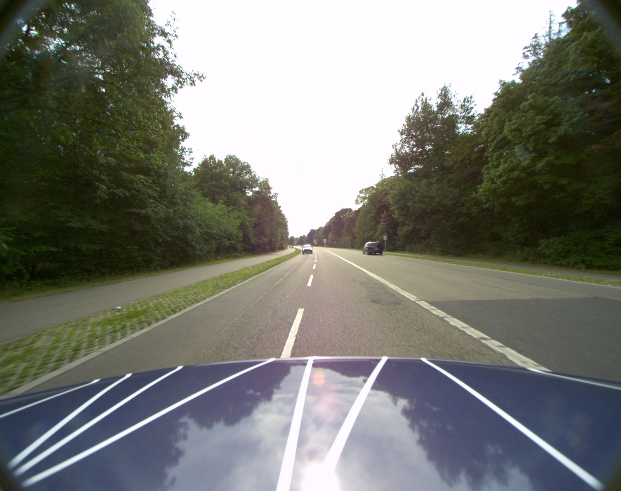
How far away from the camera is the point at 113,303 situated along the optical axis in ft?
22.3

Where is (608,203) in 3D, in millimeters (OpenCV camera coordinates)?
(15396, -2315, 11314)

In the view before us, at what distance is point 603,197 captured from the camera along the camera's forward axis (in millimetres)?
10302

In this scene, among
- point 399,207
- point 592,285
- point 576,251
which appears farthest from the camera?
point 399,207

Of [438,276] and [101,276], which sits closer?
[438,276]

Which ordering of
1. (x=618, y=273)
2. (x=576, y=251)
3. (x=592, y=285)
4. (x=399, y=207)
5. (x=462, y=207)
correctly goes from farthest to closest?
(x=399, y=207)
(x=462, y=207)
(x=576, y=251)
(x=618, y=273)
(x=592, y=285)

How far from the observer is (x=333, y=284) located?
8.96m

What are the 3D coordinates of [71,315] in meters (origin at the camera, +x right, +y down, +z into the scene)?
(-6.24, 1.74, 5.67)

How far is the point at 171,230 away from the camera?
50.3 feet

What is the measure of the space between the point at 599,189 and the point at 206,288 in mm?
18622

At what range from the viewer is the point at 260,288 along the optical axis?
8882 millimetres

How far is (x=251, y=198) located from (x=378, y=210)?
28.5 metres

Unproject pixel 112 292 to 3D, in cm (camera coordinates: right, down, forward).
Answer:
(-769, 170, 840)

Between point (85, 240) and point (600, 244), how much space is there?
1031 inches

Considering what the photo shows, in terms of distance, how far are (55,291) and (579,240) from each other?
25.8 meters

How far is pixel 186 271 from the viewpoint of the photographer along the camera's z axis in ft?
47.5

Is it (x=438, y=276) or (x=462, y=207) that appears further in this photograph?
(x=462, y=207)

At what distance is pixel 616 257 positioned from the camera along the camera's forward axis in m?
11.9

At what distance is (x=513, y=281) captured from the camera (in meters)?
8.34

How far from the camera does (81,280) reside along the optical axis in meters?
10.1

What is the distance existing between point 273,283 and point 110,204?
1267 centimetres

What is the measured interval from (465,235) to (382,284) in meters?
18.1

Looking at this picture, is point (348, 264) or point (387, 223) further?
point (387, 223)
